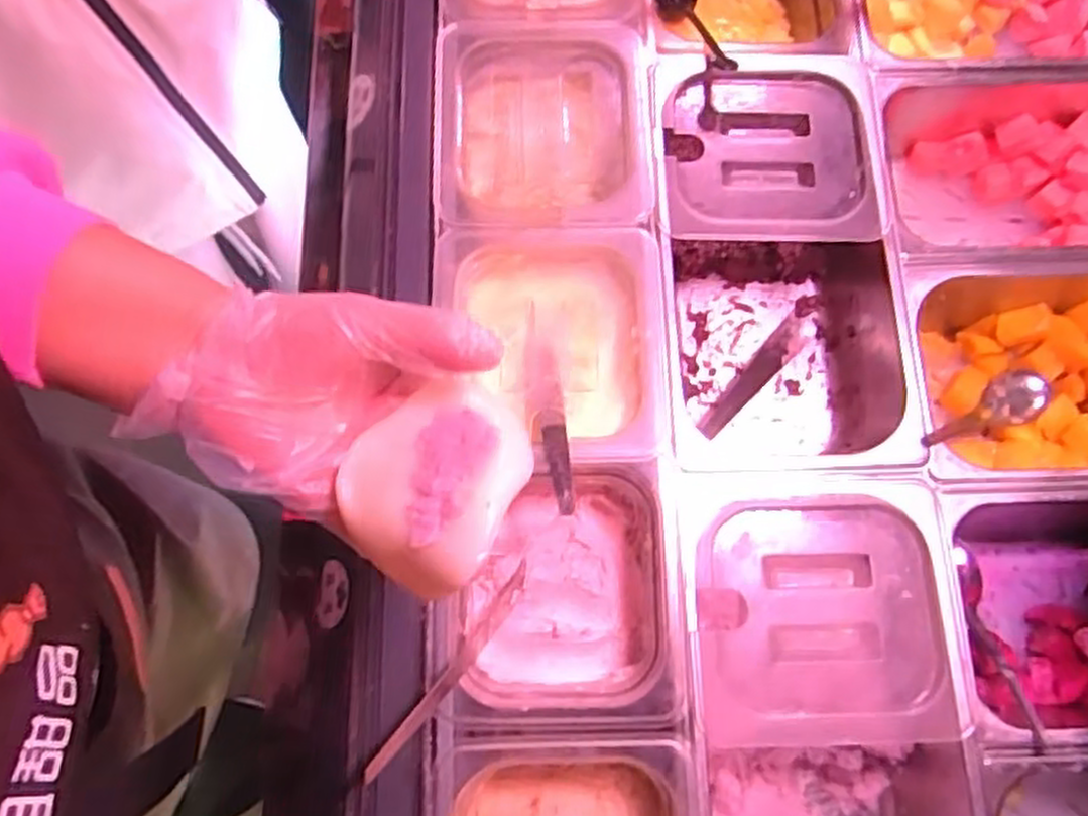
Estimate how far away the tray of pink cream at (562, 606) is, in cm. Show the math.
Edges: (592, 465), (592, 716)
True size ≈ 16.8 cm
Size in pixels = 716 - 465 = 251 px
Focal length ≈ 800 px
Depth = focal length × true size / size in pixels = 800 × 16.8 / 251 = 53.5 cm
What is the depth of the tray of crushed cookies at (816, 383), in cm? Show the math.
Edges: (676, 356), (902, 358)
True size ≈ 17.3 cm
Size in pixels = √((902 - 676)² + (358 - 356)²) = 226 px
Depth = focal length × true size / size in pixels = 800 × 17.3 / 226 = 61.2 cm
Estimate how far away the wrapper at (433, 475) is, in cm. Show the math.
Edges: (492, 391), (374, 566)
True size ≈ 9.2 cm
Size in pixels = √((492 - 374)² + (566 - 391)²) = 211 px
Depth = focal length × true size / size in pixels = 800 × 9.2 / 211 = 34.9 cm
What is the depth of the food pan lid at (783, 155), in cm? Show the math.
Edges: (663, 155), (867, 155)
True size ≈ 15.5 cm
Size in pixels = 867 - 663 = 204 px
Depth = focal length × true size / size in pixels = 800 × 15.5 / 204 = 60.8 cm
